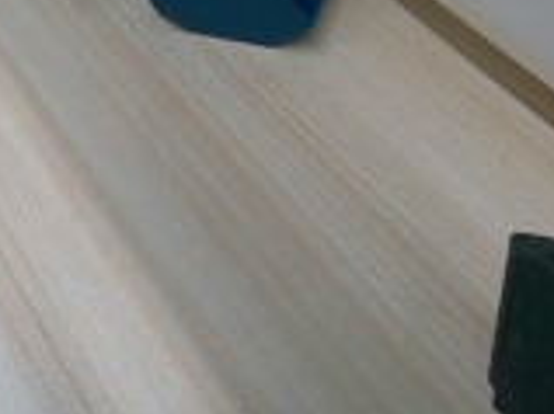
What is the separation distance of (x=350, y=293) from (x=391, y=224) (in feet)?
0.061

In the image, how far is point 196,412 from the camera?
138 mm

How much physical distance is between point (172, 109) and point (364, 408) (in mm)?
81

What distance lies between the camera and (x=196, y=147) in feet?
0.561

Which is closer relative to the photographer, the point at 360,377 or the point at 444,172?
the point at 360,377

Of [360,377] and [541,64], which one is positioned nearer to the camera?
[360,377]

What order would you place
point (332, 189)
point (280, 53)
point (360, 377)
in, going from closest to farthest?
point (360, 377), point (332, 189), point (280, 53)

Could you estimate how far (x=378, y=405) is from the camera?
140 millimetres

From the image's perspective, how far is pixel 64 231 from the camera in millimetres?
158

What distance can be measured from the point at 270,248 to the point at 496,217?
0.149ft

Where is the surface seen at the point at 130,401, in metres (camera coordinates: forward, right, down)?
(0.138, -0.027, 0.036)

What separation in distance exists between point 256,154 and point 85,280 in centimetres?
4.7

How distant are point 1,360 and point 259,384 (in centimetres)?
5.0

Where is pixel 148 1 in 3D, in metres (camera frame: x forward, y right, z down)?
(0.198, -0.034, -0.054)

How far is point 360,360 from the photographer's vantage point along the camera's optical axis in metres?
0.144

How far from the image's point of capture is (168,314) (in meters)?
0.148

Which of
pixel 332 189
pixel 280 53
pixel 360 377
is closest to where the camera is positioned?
pixel 360 377

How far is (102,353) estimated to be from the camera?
0.143 m

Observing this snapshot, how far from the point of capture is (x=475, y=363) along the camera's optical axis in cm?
14.5

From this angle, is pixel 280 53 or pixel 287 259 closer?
pixel 287 259

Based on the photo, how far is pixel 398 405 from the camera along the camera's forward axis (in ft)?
0.458

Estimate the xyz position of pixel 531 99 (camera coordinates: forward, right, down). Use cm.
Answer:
(17.7, 5.4, -2.3)

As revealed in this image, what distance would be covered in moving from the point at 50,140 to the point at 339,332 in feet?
0.260
